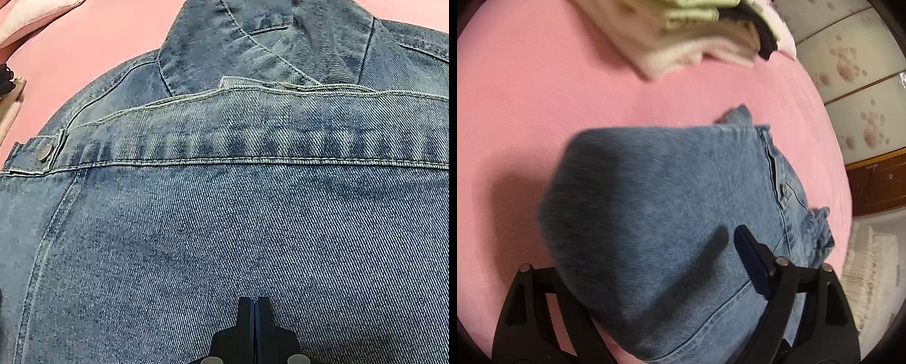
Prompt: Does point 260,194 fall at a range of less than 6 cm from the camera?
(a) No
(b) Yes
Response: a

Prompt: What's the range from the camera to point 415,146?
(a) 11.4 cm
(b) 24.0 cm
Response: a

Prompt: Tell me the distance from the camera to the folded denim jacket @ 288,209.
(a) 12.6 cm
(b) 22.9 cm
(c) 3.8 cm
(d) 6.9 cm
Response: a

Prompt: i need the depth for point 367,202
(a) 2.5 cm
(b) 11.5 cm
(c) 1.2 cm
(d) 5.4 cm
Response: b

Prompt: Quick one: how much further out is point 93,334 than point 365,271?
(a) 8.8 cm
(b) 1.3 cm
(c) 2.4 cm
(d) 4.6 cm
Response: c

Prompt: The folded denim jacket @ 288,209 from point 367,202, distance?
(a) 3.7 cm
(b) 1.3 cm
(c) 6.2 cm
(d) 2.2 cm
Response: a

